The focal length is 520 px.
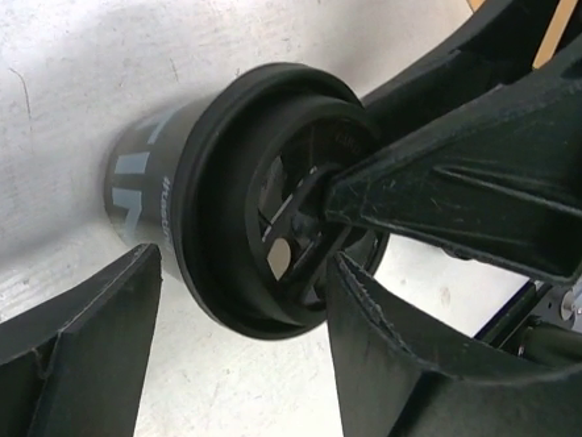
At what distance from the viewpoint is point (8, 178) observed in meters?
0.196

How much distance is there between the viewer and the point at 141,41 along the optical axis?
224 millimetres

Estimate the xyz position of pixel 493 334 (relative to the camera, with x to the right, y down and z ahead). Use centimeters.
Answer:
(17.2, 9.9, 45.6)

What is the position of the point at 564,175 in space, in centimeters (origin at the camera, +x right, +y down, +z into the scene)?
(8.1, -1.3, 15.8)

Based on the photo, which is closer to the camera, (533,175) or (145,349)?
(145,349)

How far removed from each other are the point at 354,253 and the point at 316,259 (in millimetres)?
17

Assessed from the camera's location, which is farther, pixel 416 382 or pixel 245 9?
pixel 245 9

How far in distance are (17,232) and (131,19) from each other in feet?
0.337

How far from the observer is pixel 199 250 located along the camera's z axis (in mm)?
148

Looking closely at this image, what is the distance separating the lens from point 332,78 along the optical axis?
0.167 metres

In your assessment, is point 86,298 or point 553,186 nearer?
point 86,298

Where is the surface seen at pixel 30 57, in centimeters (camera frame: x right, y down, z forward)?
(-10.3, -6.4, 19.5)

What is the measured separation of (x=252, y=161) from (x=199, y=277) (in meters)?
0.038

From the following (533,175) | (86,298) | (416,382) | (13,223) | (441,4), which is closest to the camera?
(416,382)

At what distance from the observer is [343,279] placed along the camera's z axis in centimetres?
11.8

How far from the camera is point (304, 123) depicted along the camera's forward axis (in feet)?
0.474

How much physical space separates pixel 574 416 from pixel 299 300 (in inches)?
4.87

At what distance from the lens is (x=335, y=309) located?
0.420ft

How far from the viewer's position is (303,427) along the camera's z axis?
322 millimetres

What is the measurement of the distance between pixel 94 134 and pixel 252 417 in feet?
0.585

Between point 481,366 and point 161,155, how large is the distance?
4.82 inches

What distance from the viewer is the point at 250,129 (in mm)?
144

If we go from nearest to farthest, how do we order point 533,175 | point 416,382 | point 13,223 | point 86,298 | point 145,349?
point 416,382 < point 86,298 < point 145,349 < point 533,175 < point 13,223
